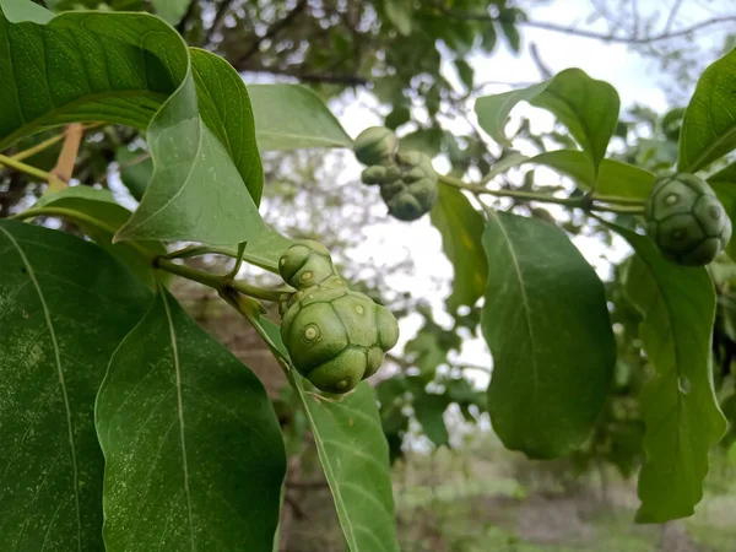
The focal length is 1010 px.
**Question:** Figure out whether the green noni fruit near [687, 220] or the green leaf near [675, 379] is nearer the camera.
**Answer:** The green noni fruit.

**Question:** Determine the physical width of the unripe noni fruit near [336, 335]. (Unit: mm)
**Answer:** 26 mm

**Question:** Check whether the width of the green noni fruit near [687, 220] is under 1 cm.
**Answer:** no

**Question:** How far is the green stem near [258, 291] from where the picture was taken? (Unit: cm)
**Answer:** I'd say 28 cm.

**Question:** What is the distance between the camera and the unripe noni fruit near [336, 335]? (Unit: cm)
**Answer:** I'd estimate 24 cm.

